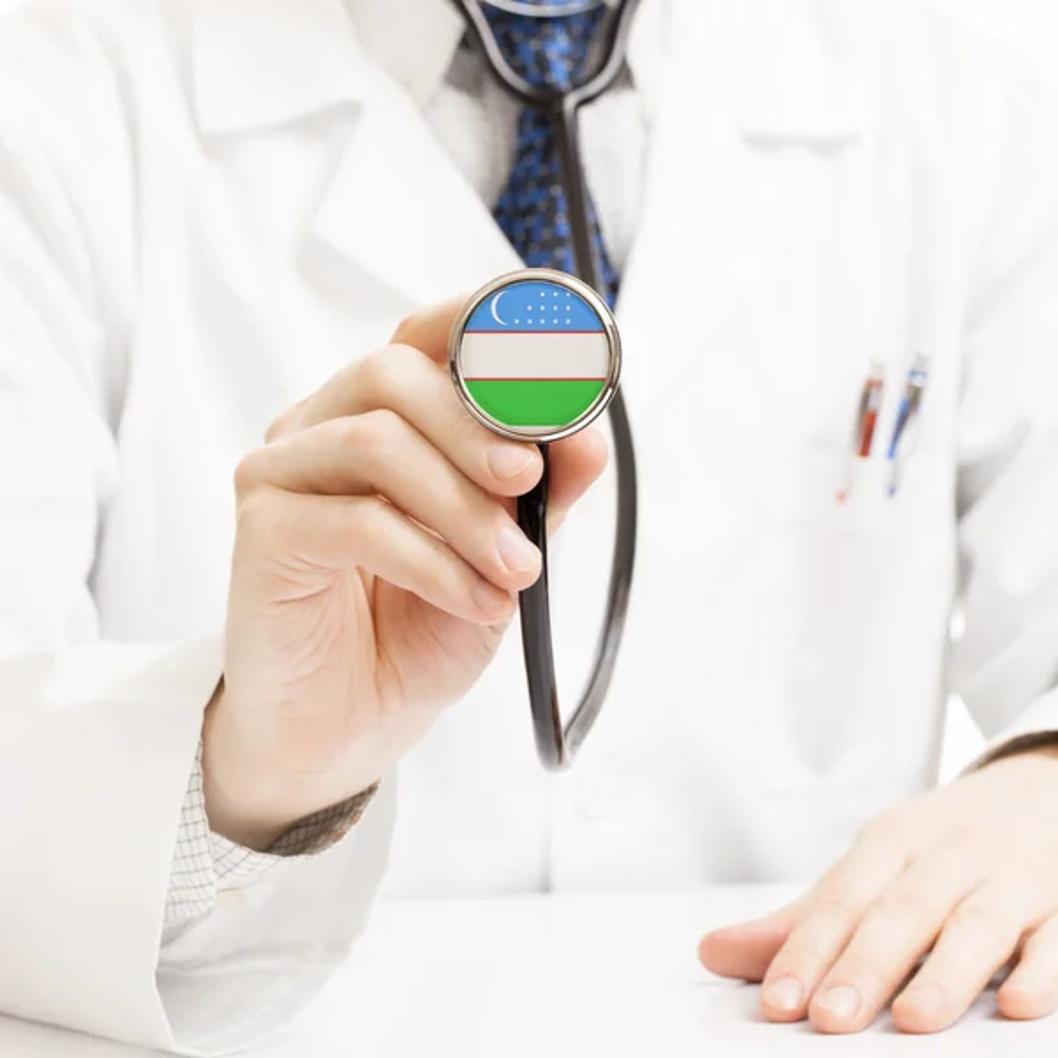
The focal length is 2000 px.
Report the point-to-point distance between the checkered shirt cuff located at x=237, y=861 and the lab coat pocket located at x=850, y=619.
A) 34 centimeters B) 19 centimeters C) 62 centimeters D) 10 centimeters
A)

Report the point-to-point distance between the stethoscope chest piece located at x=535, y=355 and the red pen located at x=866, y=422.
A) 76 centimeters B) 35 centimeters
B)

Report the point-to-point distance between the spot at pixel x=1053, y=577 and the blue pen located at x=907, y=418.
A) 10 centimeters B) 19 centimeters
A)

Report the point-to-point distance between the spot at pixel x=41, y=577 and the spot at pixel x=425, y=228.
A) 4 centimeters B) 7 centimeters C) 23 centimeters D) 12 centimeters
C)

